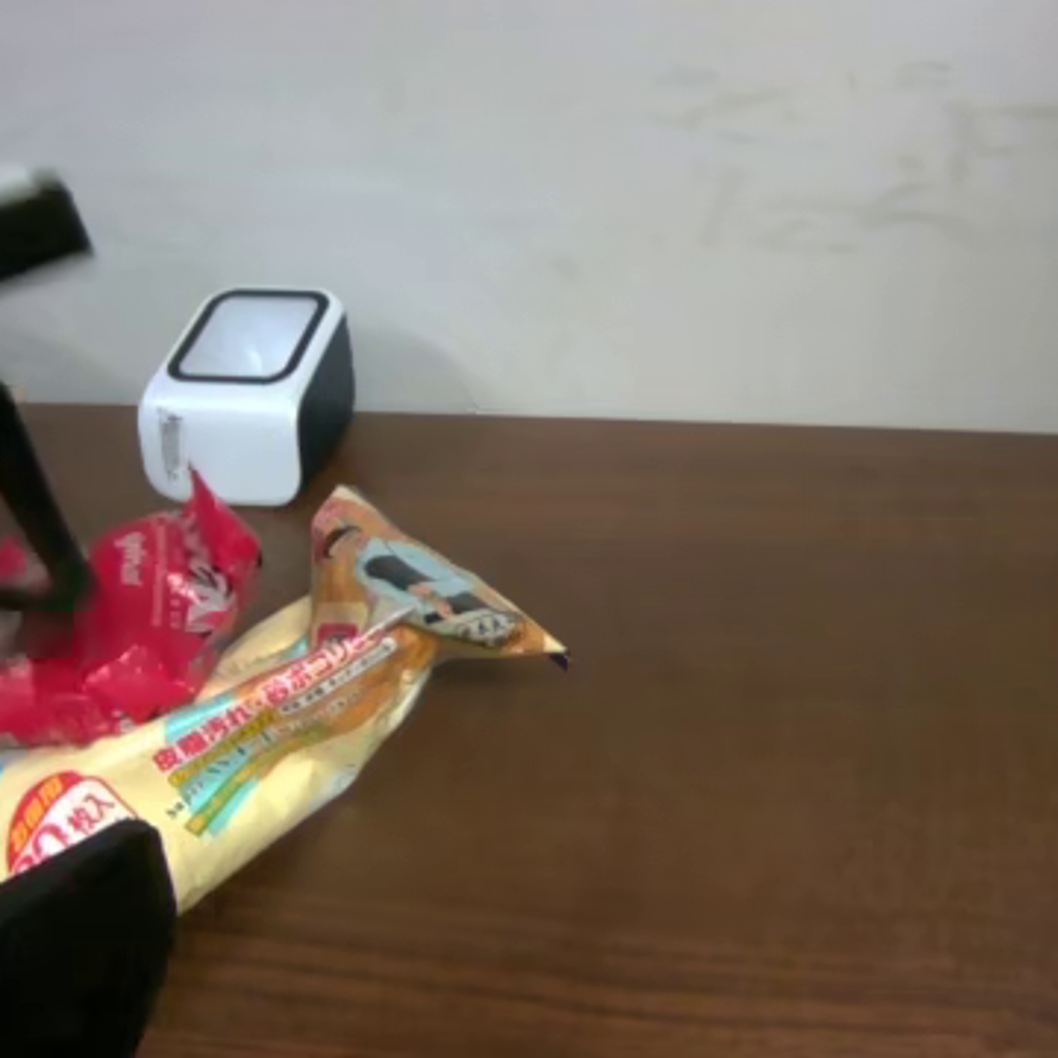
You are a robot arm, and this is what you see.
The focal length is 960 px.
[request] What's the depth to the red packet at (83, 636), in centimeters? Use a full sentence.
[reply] The camera sees the red packet at (83, 636) at a depth of 32.3 cm.
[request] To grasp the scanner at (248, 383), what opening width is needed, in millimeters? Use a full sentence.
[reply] The real-world width of the scanner at (248, 383) is close to 117 mm.
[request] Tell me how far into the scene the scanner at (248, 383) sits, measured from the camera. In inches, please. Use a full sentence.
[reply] Measured from the camera, the scanner at (248, 383) is 19.9 in away.
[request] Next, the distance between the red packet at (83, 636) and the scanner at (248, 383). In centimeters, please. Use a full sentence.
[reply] Taking depth into account, the red packet at (83, 636) and the scanner at (248, 383) are 21.5 cm apart.
